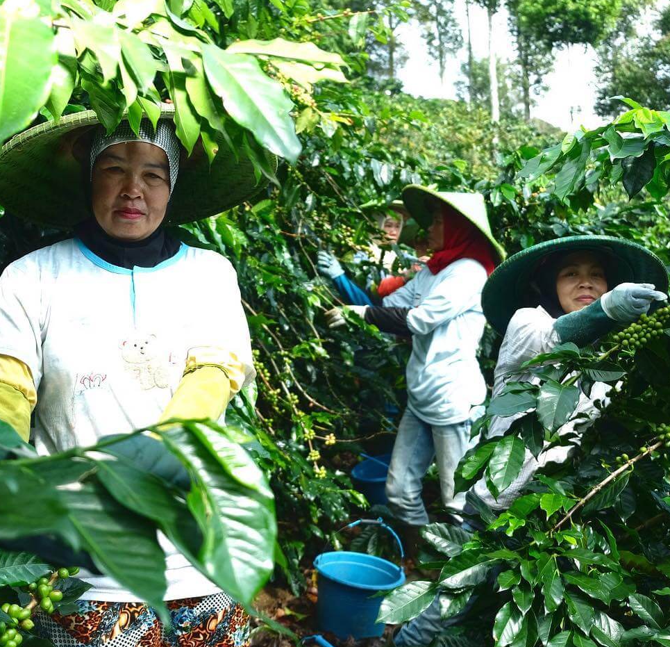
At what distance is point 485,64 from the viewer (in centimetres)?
4174

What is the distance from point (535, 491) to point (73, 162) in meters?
1.42

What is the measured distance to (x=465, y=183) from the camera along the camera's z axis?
452 cm

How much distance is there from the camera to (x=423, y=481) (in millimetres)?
4785

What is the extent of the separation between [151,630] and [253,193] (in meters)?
1.15

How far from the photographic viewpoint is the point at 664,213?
4.53 metres

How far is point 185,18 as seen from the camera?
250cm

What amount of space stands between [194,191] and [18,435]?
1.29m

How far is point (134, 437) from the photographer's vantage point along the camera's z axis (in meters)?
0.62

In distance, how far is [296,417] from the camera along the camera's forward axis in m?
3.37

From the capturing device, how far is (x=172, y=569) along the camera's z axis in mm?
1595

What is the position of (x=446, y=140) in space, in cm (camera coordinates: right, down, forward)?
(265, -433, 1666)

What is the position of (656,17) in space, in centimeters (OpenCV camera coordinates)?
(1176, -1120, 2547)

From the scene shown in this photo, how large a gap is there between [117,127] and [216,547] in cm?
133

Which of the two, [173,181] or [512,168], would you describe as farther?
[512,168]

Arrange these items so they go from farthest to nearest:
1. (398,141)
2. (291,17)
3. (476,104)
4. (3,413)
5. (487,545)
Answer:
(476,104) > (398,141) > (291,17) > (487,545) > (3,413)

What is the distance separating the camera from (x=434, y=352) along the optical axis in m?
3.66

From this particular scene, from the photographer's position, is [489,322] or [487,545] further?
[489,322]

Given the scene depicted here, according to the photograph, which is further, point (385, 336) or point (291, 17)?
point (385, 336)

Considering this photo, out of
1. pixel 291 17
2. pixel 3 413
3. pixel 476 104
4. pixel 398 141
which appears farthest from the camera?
pixel 476 104

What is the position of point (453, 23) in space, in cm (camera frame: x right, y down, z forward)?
(647, -1644, 3839)

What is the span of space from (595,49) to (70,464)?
1280 inches

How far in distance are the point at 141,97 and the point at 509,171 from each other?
3603 millimetres
